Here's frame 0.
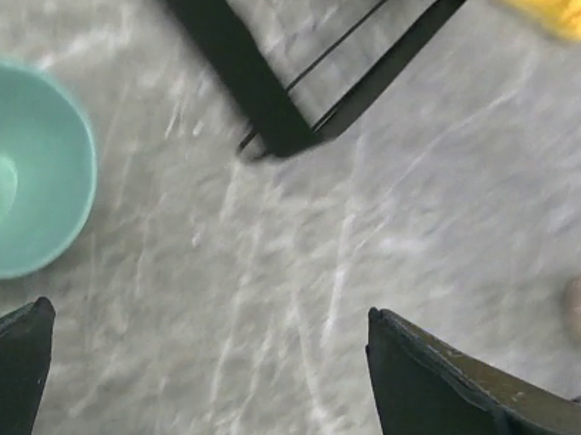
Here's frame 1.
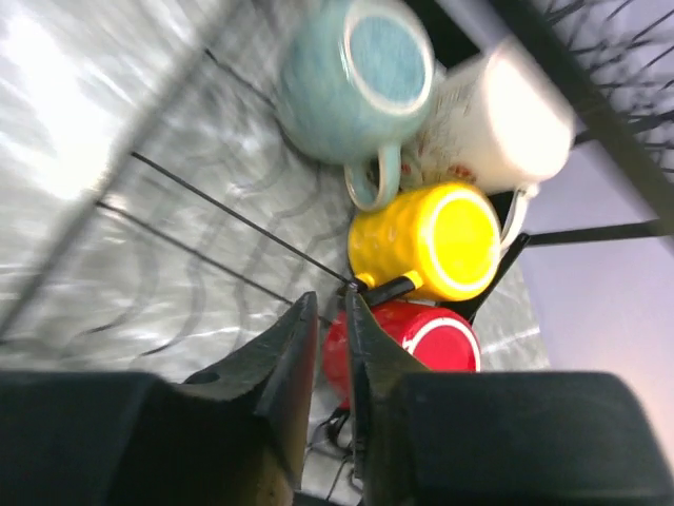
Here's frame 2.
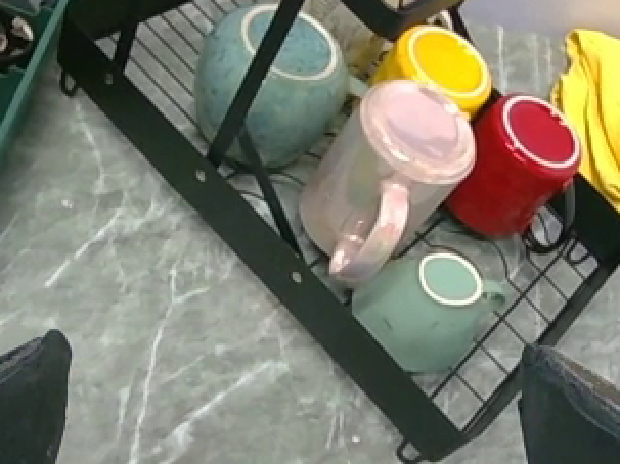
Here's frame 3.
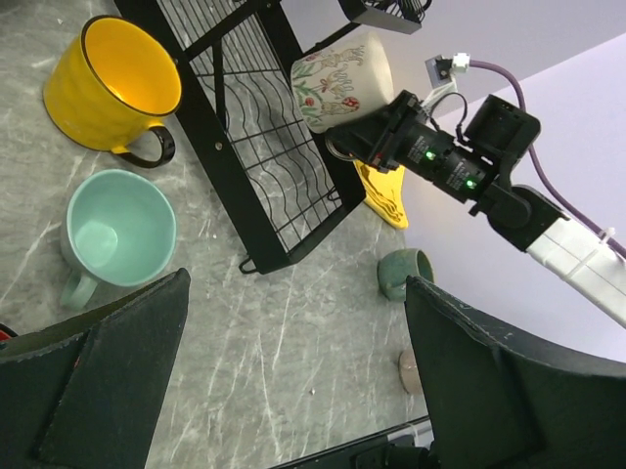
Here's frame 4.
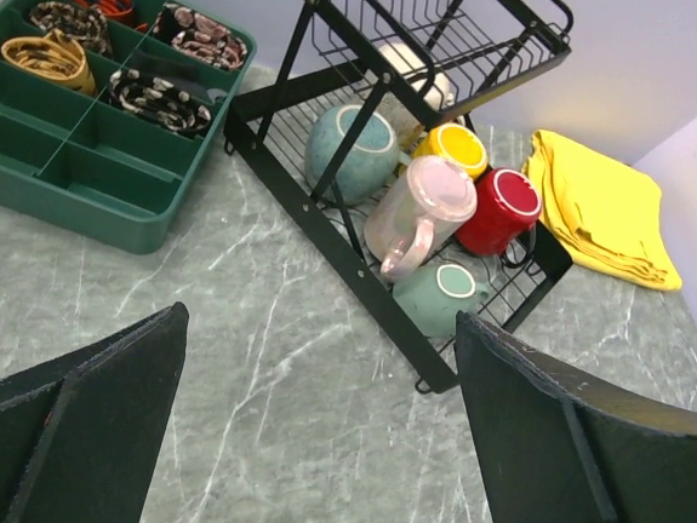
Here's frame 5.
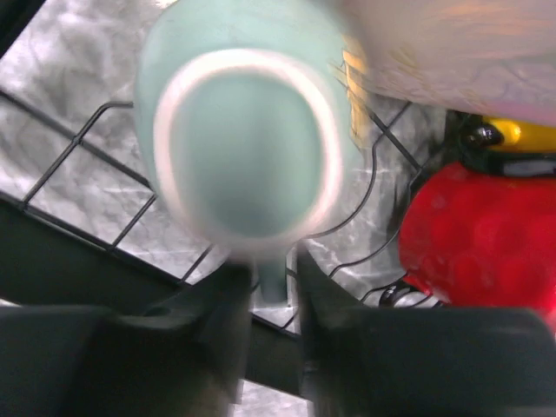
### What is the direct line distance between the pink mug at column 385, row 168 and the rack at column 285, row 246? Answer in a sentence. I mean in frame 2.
In the real scene, the pink mug at column 385, row 168 and the rack at column 285, row 246 are separated by 3.2 in, point to point.

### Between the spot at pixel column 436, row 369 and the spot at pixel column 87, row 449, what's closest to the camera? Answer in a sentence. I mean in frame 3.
Of the two, the spot at pixel column 436, row 369 and the spot at pixel column 87, row 449, the one nearest the camera is the spot at pixel column 87, row 449.

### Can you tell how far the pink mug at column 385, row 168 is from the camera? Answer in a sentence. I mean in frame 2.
The pink mug at column 385, row 168 lies at roughly 20.0 in from the camera.

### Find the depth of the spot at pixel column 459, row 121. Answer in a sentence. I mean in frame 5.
The camera depth at the spot at pixel column 459, row 121 is 8.4 in.

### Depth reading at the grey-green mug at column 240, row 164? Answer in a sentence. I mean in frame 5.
Measured from the camera, the grey-green mug at column 240, row 164 is 3.5 in away.

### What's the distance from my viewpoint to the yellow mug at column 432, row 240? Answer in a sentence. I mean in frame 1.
The camera sees the yellow mug at column 432, row 240 at a depth of 10.7 in.

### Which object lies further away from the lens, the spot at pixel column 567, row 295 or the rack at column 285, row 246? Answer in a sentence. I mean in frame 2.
Of the two, the spot at pixel column 567, row 295 and the rack at column 285, row 246, the farther is the spot at pixel column 567, row 295.

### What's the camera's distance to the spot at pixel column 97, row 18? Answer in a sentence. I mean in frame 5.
The camera is separated from the spot at pixel column 97, row 18 by 5.3 in.

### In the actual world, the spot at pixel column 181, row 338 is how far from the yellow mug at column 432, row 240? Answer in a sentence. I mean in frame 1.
The distance of the spot at pixel column 181, row 338 from the yellow mug at column 432, row 240 is about 7.3 in.

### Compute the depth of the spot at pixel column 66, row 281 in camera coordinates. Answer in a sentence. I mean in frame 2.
The spot at pixel column 66, row 281 appears at a camera distance of 20.8 in.

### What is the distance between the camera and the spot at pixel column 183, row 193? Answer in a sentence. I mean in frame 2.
The photo places the spot at pixel column 183, row 193 at a depth of 22.3 in.

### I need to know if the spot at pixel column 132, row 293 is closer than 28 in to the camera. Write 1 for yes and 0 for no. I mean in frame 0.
1

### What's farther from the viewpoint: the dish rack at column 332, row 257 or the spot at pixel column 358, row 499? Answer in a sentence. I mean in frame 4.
Of the dish rack at column 332, row 257 and the spot at pixel column 358, row 499, the camera is farther from the dish rack at column 332, row 257.

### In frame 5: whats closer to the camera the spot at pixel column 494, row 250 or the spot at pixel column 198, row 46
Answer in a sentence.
Between the spot at pixel column 494, row 250 and the spot at pixel column 198, row 46, the one that comes first in depth is the spot at pixel column 198, row 46.

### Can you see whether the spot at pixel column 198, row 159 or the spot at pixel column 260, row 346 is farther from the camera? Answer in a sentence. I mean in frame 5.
Of the spot at pixel column 198, row 159 and the spot at pixel column 260, row 346, the one farther from the camera is the spot at pixel column 260, row 346.

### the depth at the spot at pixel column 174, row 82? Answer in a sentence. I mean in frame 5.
The camera depth at the spot at pixel column 174, row 82 is 3.2 in.

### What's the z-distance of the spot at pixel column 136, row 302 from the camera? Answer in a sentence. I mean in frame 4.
The spot at pixel column 136, row 302 lies at roughly 18.1 in from the camera.

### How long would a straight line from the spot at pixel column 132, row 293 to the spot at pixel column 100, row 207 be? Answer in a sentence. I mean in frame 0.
The direct distance between the spot at pixel column 132, row 293 and the spot at pixel column 100, row 207 works out to 2.1 in.

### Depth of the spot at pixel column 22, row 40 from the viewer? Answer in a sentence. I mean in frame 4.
The distance between the lens and the spot at pixel column 22, row 40 is 18.4 in.

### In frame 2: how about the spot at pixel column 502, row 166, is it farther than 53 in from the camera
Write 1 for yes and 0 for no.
0

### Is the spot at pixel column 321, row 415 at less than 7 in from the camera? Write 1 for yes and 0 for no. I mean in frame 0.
0

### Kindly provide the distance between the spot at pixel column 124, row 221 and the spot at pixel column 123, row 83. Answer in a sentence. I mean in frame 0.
A string stretched from the spot at pixel column 124, row 221 to the spot at pixel column 123, row 83 would measure 3.3 in.

